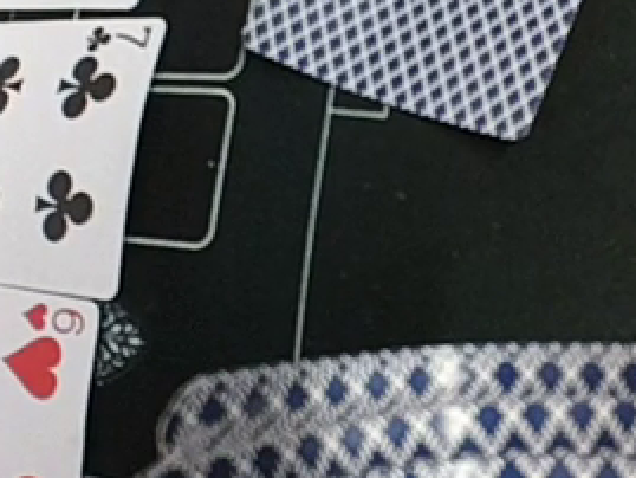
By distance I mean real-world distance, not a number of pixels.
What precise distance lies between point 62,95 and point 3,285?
44mm

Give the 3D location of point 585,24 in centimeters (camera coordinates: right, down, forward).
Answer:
(5.1, -4.2, 14.5)

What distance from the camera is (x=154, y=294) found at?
0.160 m

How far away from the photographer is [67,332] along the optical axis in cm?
16.4

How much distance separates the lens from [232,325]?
6.06 inches

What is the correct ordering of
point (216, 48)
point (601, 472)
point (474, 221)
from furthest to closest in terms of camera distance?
point (216, 48)
point (474, 221)
point (601, 472)

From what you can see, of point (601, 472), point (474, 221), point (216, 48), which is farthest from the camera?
point (216, 48)

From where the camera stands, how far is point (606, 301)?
135mm

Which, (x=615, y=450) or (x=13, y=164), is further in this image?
(x=13, y=164)

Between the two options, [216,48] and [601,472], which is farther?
[216,48]

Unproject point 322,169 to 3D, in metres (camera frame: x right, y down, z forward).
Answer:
(0.001, -0.013, 0.154)

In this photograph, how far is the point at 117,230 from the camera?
163mm

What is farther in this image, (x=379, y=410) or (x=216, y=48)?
(x=216, y=48)

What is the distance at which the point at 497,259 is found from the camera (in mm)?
142

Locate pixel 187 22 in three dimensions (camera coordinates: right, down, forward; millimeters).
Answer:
(-29, -46, 169)

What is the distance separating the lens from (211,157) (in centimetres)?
16.1

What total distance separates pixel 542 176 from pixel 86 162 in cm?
9.5

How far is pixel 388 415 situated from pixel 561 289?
0.289 ft

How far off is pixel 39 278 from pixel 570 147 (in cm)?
11.4

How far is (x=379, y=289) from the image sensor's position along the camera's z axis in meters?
0.147

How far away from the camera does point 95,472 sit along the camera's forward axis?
0.157m

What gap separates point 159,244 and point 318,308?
0.119ft

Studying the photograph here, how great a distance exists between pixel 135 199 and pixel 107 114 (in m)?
0.020
